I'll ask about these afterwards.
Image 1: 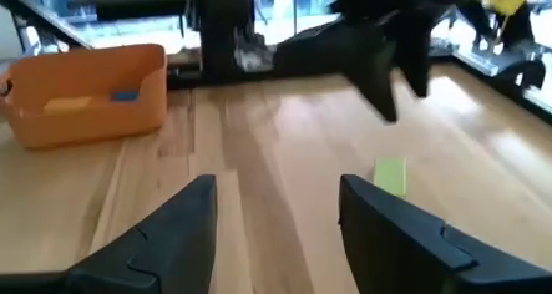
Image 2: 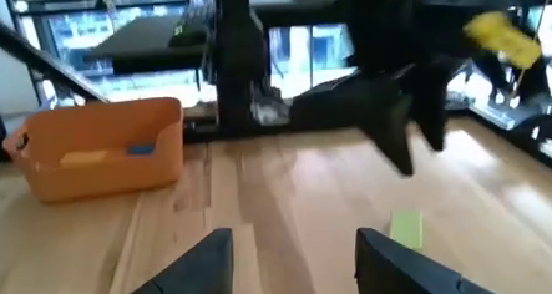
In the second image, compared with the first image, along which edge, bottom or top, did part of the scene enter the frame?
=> Top
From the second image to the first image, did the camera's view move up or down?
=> Down
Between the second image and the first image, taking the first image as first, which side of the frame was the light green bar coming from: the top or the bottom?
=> The top
